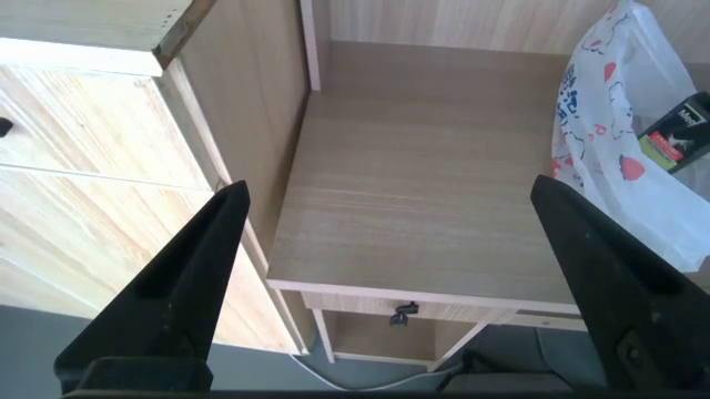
camera depth of pixel (19, 242) ... 52.6 centimetres.
camera depth of the bag at (621, 166) ... 39.5 centimetres.
camera depth of the dark bottle at (675, 126) ... 40.9 centimetres.
camera depth of pixel (323, 137) ... 53.0 centimetres.
camera depth of pixel (643, 196) ... 38.6 centimetres.
